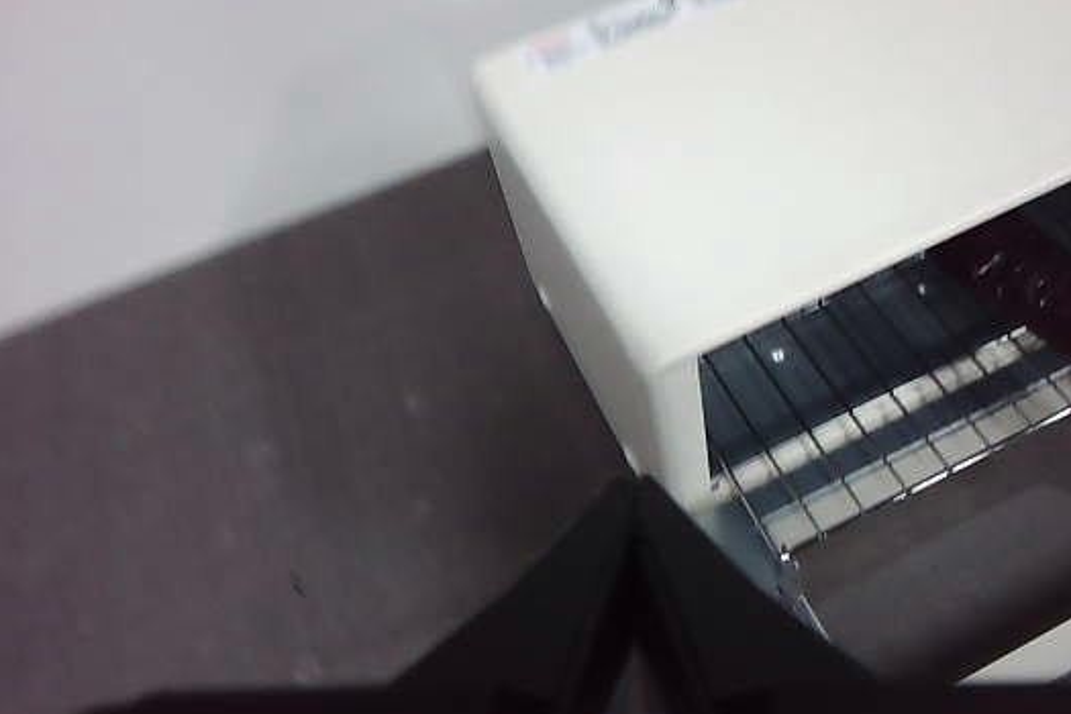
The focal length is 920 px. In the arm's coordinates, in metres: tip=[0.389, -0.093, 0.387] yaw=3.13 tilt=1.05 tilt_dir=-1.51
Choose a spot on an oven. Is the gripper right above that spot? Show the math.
Oven: at (880, 94)
Where the gripper would land: below the image
Error right in the image ≈ 0.089 m
Error up in the image ≈ 0.275 m
Image right, in the arm's axes = (cos(yaw), sin(yaw)) = (cos(3.13), sin(3.13)) = (-1.000, 0.012)
Image up, in the arm's axes = (-sin(yaw), cos(yaw)) = (-0.012, -1.000)
Move = error right × image right + error up × image up = 0.089 × (-1.000, 0.012) + 0.275 × (-0.012, -1.000) = (-0.092, -0.274) m
Goal = tip + move = (0.389, -0.093) + (-0.092, -0.274) = (0.297, -0.367) m
Distance to move = √((-0.092)² + (-0.274)²) = 0.289 m
Lined up (within 0.02 m)? 0.289 ≥ 0.02, so no
